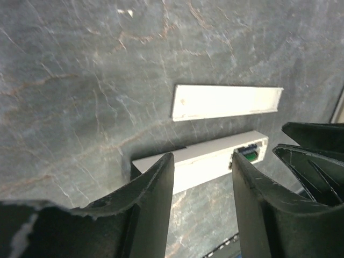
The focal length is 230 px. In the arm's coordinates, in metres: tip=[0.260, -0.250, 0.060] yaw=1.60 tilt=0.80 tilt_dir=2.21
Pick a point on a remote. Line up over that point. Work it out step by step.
Remote: at (200, 164)
Spot straight below the gripper: (161, 131)
Gap right in the picture ~ 0.022 m
Gap up in the picture ~ -0.030 m
Picture right, in the arm's axes = (cos(yaw), sin(yaw)) = (cos(1.60), sin(1.60)) = (-0.029, 1.000)
Picture up, in the arm's axes = (-sin(yaw), cos(yaw)) = (-1.000, -0.029)
Move = gap right * picture right + gap up * picture up = 0.022 * (-0.029, 1.000) + (-0.030) * (-1.000, -0.029) = (0.029, 0.023) m
Target = tip + move = (0.260, -0.250) + (0.029, 0.023) = (0.289, -0.227) m
Distance to move = sqrt(0.029**2 + 0.023**2) = 0.037 m
Lined up already (within 0.02 m)? 0.037 >= 0.02, so no
